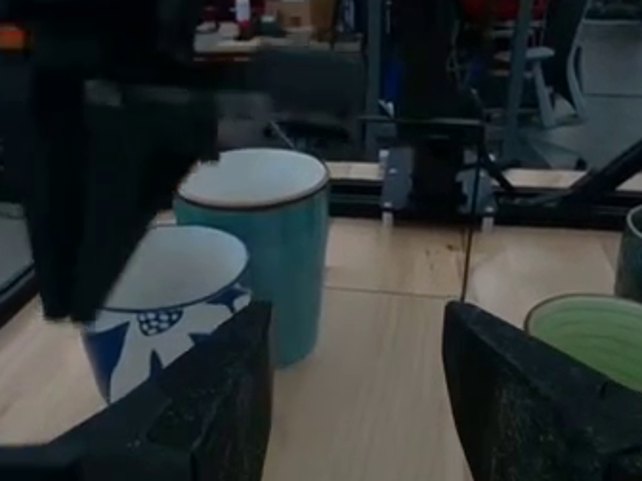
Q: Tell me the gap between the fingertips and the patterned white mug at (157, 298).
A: about 18.4 centimeters
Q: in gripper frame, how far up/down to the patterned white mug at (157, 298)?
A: down by 6.9 centimeters
